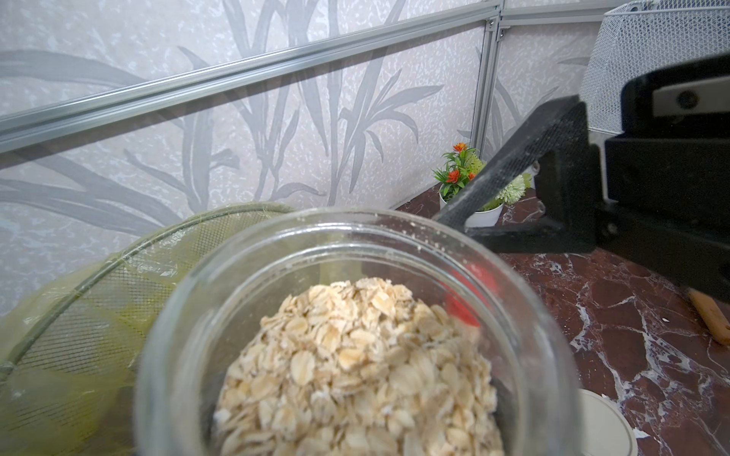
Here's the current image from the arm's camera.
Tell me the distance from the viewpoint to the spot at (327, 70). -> Maybe 488 millimeters.
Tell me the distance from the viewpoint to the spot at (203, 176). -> Maybe 447 millimeters.
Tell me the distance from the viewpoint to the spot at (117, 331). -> Maybe 254 millimeters.
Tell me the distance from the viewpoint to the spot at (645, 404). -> Maybe 346 millimeters.
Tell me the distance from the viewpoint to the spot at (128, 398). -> Maybe 249 millimeters.
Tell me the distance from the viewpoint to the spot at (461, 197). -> Maybe 111 millimeters.
